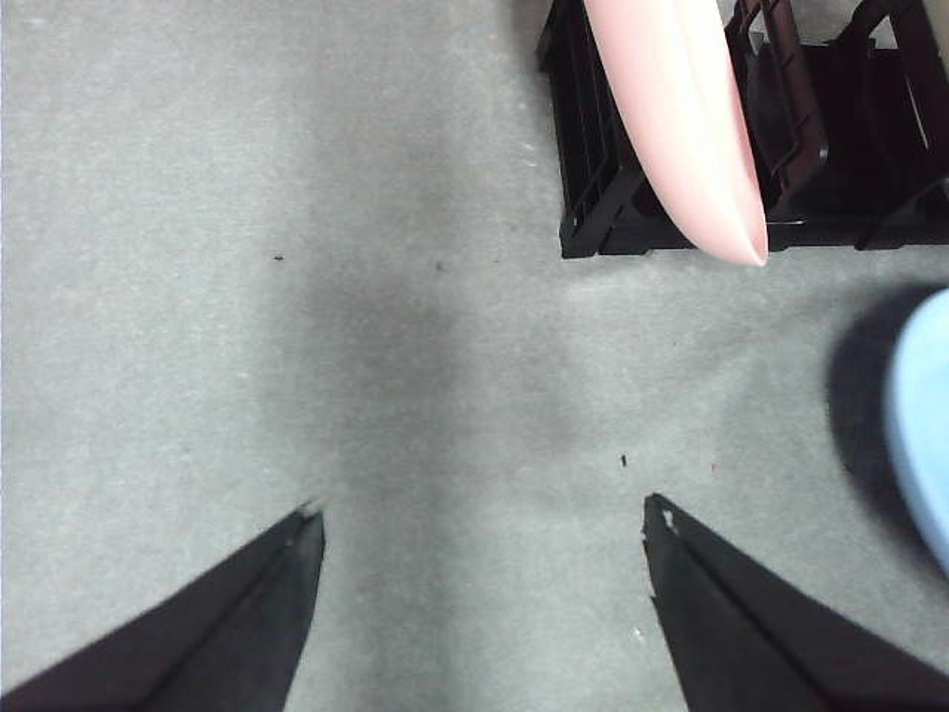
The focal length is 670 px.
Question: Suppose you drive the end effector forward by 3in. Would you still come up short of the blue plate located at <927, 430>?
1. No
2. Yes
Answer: 2

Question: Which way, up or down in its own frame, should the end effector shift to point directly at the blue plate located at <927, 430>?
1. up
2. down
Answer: 2

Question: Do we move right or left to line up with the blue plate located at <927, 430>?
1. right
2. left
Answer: 1

